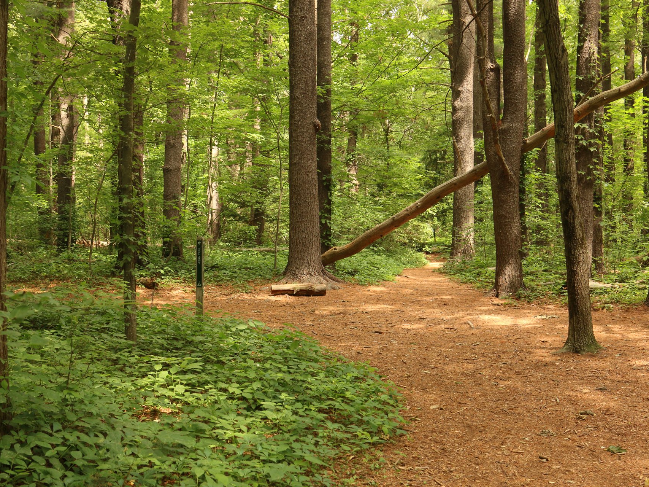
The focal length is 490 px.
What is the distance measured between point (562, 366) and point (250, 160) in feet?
48.7

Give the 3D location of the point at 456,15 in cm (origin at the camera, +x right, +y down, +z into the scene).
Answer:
(408, -702, 1513)

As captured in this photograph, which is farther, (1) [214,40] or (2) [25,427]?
(1) [214,40]

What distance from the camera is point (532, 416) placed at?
178 inches

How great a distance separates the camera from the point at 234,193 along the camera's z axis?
56.7 feet

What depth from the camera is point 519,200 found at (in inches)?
473

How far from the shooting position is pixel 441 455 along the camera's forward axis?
3.78 m

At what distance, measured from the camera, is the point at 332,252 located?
12.4 meters

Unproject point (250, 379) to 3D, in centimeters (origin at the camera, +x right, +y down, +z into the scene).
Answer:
(-67, 124, 443)

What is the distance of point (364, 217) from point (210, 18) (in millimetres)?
8782

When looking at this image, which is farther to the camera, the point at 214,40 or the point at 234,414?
the point at 214,40

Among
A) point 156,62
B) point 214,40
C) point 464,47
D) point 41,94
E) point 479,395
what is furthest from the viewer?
point 464,47

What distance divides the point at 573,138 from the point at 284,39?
19208 millimetres

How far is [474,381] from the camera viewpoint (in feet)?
18.1

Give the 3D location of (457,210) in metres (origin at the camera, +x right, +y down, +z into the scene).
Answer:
(4.79, -1.19, 17.70)

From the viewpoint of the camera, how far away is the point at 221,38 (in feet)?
40.5

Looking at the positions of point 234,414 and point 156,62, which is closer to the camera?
point 234,414

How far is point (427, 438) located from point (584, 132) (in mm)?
9756

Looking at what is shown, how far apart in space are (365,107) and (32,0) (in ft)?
47.6

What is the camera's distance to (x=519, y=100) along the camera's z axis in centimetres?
1042

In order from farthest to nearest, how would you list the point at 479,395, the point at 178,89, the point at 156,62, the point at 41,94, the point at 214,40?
the point at 214,40, the point at 178,89, the point at 156,62, the point at 479,395, the point at 41,94

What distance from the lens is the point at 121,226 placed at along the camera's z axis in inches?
198

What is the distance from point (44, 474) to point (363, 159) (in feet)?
74.3
